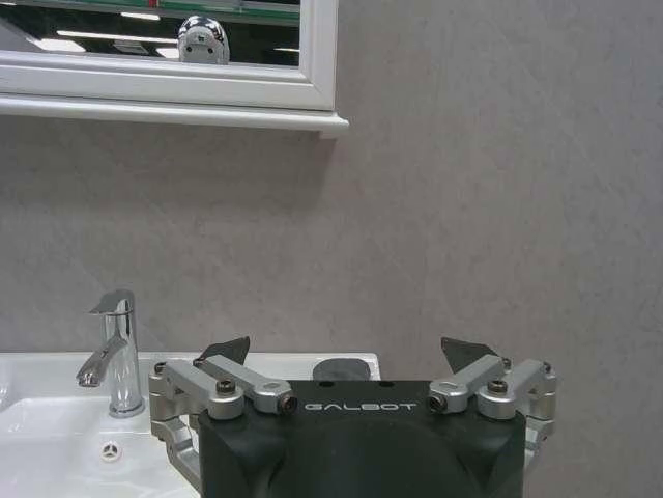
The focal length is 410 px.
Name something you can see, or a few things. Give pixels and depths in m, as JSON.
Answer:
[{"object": "towel", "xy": [342, 367], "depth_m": 0.635}]

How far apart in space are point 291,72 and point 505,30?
0.37 m

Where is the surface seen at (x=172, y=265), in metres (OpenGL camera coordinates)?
(-0.249, -0.021, -0.646)

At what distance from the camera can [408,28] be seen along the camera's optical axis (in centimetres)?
61.9

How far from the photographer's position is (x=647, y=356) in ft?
2.47

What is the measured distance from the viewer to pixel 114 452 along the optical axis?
0.56m

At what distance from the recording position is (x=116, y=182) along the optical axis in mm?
615

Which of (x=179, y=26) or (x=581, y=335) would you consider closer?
(x=179, y=26)

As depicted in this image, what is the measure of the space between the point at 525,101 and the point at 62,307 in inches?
32.40

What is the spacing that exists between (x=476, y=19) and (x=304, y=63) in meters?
0.31

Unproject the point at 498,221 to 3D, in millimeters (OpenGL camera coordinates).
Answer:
(294, 53, -687)

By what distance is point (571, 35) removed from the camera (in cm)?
64.4

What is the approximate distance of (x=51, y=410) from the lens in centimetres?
60.3

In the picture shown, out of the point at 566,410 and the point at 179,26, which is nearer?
the point at 179,26

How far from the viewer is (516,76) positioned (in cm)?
64.7

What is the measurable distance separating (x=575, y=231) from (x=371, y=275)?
0.37 m

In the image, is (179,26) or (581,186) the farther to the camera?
(581,186)

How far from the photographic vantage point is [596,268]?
0.71 metres
